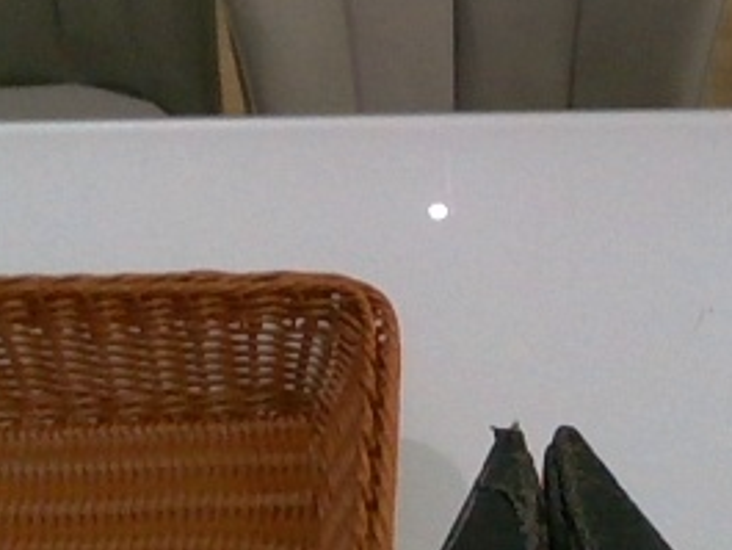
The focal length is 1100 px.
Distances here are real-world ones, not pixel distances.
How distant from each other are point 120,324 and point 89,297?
0.018m

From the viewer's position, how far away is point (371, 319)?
0.469m

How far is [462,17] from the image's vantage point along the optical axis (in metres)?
0.975

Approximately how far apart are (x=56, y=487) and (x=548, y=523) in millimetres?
433

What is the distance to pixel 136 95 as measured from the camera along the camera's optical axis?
1233 mm

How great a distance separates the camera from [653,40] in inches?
36.52

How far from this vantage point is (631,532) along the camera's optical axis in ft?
0.273

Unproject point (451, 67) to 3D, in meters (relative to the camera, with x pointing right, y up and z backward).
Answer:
(0.079, 0.189, -0.994)

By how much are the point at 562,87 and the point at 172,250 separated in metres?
0.488

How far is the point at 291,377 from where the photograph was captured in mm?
504

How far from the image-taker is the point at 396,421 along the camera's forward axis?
0.428 m

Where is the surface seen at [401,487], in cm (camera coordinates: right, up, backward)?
(1.7, -9.3, -48.8)

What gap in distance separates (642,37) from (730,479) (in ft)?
1.760

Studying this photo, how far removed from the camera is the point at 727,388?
54.2 centimetres

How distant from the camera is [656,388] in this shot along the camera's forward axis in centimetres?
54.0

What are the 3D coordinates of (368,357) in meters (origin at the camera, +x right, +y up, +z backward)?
(0.002, -0.034, -0.455)
